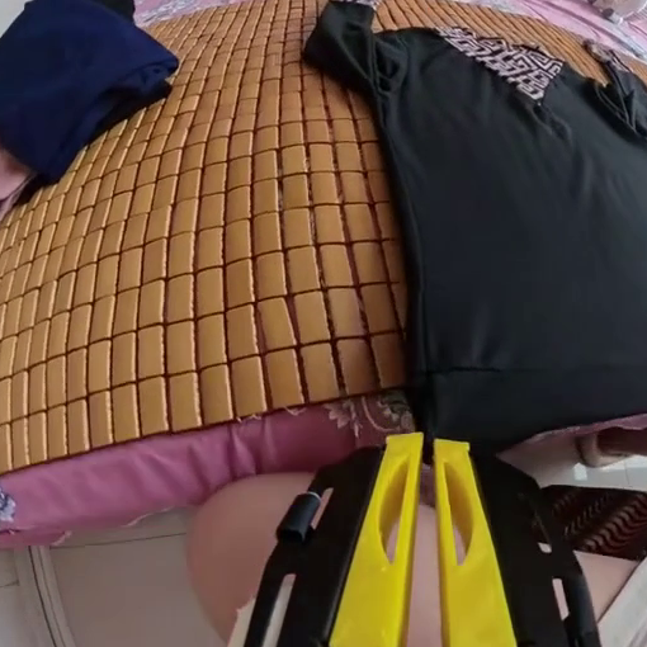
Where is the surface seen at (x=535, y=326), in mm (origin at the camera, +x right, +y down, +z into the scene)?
(167, -5, 255)

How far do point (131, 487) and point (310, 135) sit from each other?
0.357 m

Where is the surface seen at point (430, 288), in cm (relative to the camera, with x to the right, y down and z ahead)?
(8.1, -2.9, 27.3)

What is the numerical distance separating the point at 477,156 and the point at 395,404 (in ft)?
0.891

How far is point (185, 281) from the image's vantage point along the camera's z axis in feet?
0.982

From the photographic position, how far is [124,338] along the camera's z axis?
0.282 meters

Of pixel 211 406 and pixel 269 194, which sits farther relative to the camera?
pixel 269 194

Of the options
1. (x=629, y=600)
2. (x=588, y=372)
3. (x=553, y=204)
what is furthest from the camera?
(x=553, y=204)

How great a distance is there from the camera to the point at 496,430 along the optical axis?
0.237 metres

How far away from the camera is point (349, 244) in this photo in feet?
0.988

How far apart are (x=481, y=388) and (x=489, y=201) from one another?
0.607ft

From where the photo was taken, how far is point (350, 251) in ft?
0.976

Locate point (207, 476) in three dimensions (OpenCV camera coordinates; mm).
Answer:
(-95, 109, 258)

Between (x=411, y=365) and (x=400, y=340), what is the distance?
2.2 centimetres

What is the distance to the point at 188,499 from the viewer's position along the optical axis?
26.6 cm

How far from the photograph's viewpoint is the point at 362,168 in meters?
0.339

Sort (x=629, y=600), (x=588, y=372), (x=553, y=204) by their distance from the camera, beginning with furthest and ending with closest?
(x=553, y=204), (x=588, y=372), (x=629, y=600)

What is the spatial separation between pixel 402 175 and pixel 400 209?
0.038 meters

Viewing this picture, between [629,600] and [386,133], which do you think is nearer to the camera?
[629,600]

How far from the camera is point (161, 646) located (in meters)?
0.592

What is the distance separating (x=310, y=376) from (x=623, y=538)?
1.470ft

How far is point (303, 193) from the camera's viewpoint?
32.4cm

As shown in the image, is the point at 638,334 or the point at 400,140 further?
the point at 400,140
